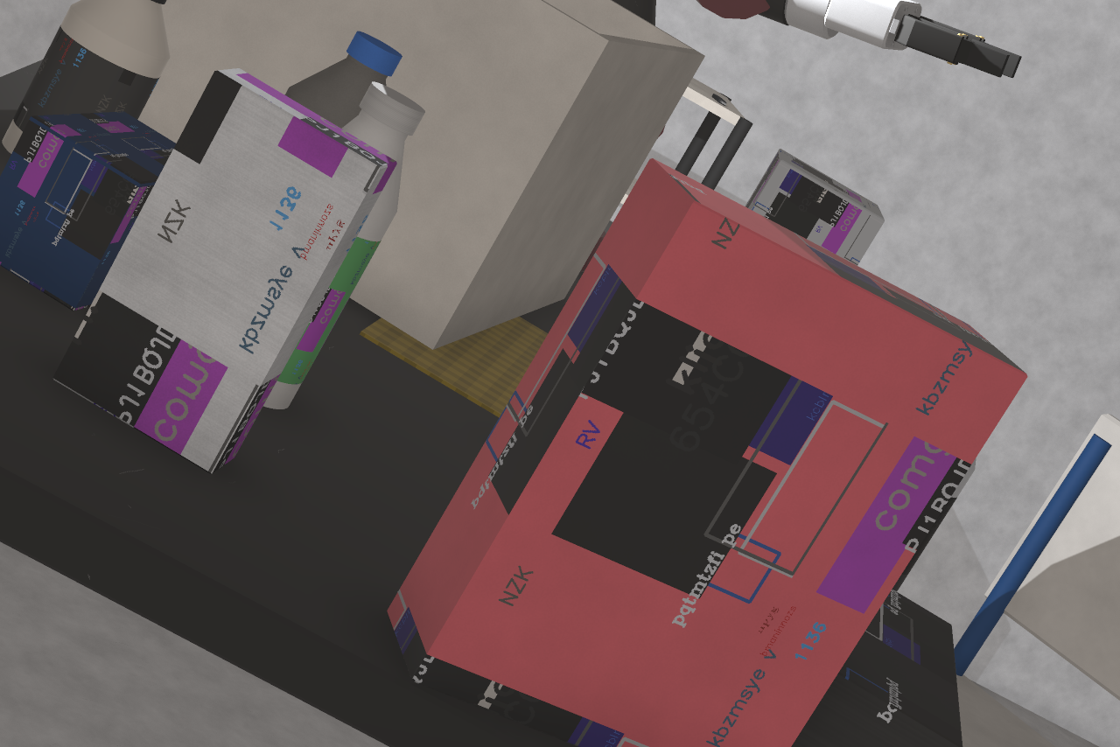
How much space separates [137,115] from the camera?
4.199 ft

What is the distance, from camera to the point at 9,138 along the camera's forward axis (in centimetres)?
127.1

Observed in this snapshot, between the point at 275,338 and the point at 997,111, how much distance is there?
3.67 meters

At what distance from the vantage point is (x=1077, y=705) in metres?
4.83

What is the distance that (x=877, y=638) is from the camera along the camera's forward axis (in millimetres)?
1021

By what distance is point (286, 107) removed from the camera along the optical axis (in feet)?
3.09

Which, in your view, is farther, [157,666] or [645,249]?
[157,666]

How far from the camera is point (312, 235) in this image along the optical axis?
0.94 m

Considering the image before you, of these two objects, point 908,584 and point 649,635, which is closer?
point 649,635

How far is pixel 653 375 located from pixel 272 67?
0.59 metres

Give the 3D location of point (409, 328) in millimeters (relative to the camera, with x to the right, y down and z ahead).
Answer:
(-94, -28, 1367)

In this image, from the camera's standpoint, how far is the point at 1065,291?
4563 millimetres

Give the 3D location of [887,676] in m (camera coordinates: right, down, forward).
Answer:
(0.145, 0.135, 0.972)

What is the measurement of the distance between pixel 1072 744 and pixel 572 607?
13.441 feet

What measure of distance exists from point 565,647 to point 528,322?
71.6 centimetres

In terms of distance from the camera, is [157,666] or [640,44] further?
[157,666]

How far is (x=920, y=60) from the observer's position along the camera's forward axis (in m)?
4.41
